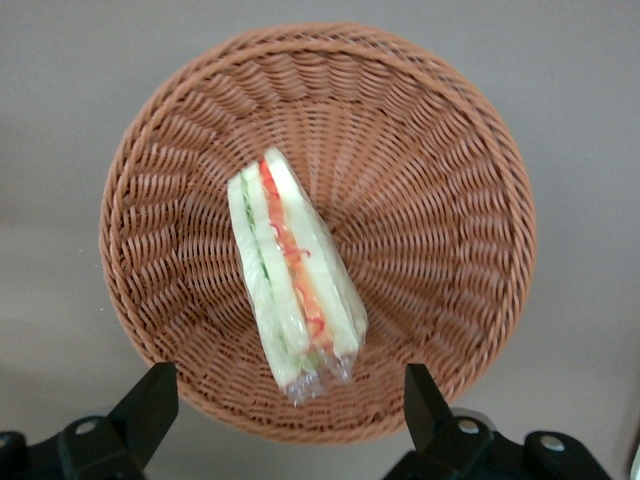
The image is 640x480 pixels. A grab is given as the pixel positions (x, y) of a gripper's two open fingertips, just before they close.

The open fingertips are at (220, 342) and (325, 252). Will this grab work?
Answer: No

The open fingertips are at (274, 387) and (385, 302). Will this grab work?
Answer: Yes

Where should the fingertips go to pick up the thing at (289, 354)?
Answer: [[232, 331], [368, 271]]

